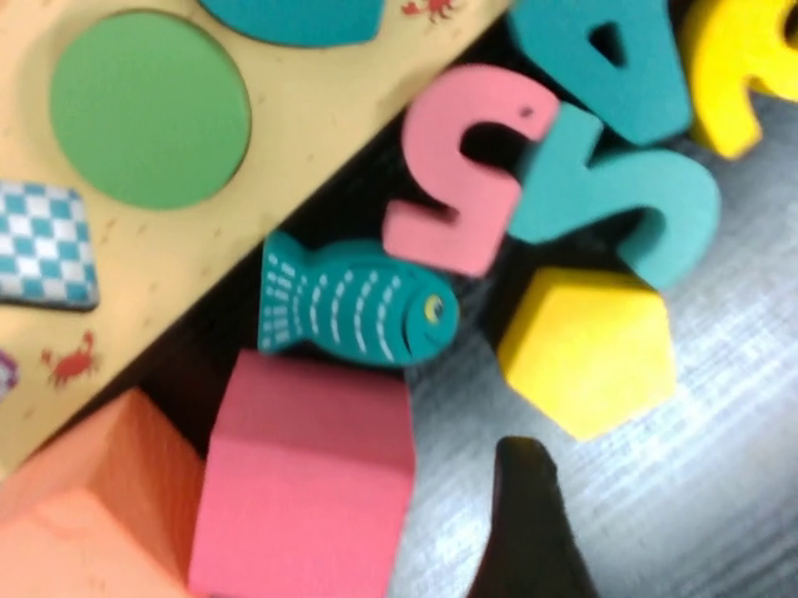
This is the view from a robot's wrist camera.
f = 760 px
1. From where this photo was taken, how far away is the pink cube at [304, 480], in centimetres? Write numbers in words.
Thirteen centimetres
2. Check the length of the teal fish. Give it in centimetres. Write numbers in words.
Four centimetres
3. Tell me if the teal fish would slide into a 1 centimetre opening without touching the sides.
Nope
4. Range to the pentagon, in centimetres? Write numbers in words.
Fifteen centimetres
